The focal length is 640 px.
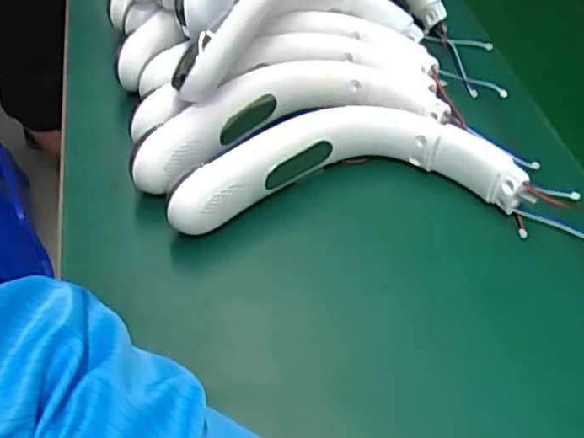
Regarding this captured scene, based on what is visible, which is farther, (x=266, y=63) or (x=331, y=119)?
(x=266, y=63)

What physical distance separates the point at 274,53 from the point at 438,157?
155 mm

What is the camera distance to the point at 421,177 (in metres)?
0.49

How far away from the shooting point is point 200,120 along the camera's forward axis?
1.521ft

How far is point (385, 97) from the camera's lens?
0.50 meters

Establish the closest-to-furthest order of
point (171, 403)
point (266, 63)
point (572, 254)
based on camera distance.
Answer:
1. point (171, 403)
2. point (572, 254)
3. point (266, 63)

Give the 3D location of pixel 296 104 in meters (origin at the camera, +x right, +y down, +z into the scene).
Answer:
(0.003, -0.091, 0.514)

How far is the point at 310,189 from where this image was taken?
1.591ft

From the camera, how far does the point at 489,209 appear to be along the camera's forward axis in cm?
47.3

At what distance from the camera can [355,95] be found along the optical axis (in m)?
0.51

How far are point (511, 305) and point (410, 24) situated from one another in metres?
0.27

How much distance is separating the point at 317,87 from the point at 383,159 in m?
0.08

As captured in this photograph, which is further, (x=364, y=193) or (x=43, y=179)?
(x=43, y=179)

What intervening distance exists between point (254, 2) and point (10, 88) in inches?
30.04

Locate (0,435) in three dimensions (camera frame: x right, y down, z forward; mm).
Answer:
(-108, 80, 234)

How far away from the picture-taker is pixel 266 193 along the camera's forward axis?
462mm

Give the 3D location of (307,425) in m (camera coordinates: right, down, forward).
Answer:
(0.009, 0.122, 0.379)

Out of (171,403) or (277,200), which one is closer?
(171,403)

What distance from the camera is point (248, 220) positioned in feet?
1.53

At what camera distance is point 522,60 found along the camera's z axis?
704 mm

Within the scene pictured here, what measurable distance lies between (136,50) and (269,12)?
11.2cm

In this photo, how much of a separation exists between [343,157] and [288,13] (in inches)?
5.42

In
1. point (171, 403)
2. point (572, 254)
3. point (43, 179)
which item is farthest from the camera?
point (43, 179)
